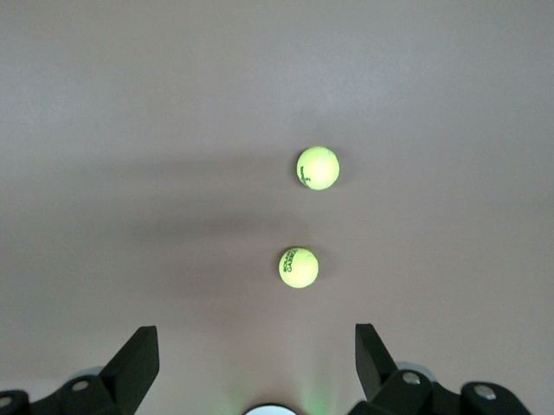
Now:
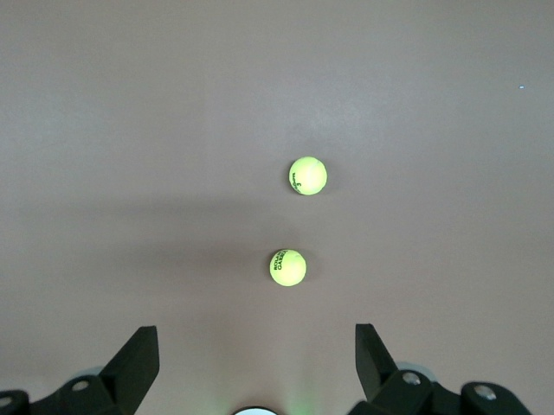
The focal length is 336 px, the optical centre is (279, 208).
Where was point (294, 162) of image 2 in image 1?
[302, 152]
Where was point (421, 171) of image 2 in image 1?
[447, 157]
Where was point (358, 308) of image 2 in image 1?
[375, 305]
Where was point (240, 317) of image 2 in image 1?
[249, 318]
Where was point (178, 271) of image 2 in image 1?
[182, 273]
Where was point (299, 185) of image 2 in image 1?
[308, 180]
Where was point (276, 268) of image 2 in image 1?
[286, 270]
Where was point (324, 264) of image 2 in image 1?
[337, 261]
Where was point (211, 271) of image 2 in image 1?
[217, 272]
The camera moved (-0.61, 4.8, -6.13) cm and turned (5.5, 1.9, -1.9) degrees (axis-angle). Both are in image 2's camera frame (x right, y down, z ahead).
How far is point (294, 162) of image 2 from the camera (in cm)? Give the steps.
Same point in image 1: (302, 152)
Lens distortion: small
Without the rotation = (302, 152) rotated by (-5.5, -1.9, 1.9) degrees = (292, 185)
Disparity in y = 185 - 162 = 23 px
Pixels from centre = 185 - 208 = -23 px
Depth = (focal length * move down - pixels from centre * move ahead) / disparity = (336 * 4.8 - (-23) * (-6.13)) / 23 = (1612.8 - 140.99) / 23 = 1471.81 / 23 = 64.0 cm
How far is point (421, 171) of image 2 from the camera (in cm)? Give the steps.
Same point in image 1: (447, 157)
Lens distortion: small
Without the rotation = (447, 157) rotated by (-5.5, -1.9, 1.9) degrees = (433, 195)
Disparity in y = 195 - 171 = 24 px
Pixels from centre = 195 - 208 = -13 px
Depth = (focal length * move down - pixels from centre * move ahead) / disparity = (336 * 4.8 - (-13) * (-6.13)) / 24 = (1612.8 - 79.69) / 24 = 1533.11 / 24 = 63.9 cm
